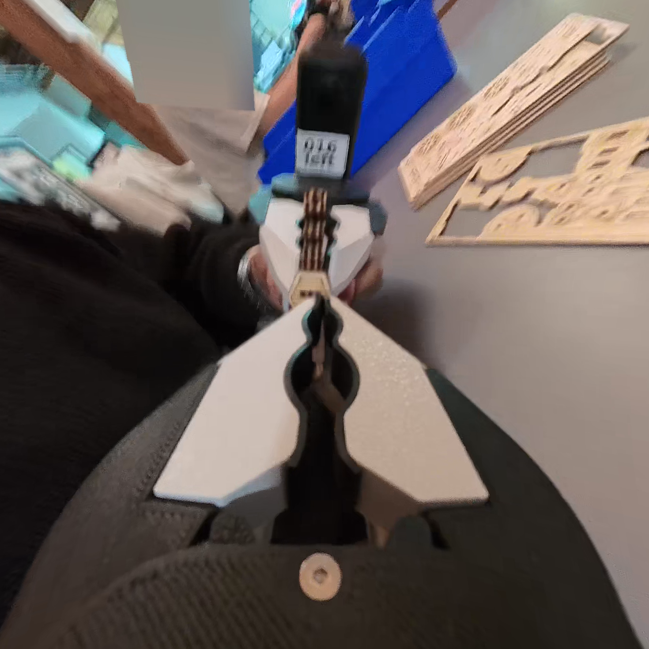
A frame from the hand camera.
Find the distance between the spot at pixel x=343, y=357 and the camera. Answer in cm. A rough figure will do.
10 cm.
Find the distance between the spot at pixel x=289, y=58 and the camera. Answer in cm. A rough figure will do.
387 cm.
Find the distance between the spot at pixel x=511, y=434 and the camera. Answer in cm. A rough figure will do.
17 cm.
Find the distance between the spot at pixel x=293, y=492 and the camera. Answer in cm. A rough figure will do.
24 cm.
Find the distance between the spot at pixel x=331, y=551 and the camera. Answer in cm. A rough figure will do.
5 cm.
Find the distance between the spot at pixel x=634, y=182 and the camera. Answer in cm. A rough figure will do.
20 cm.
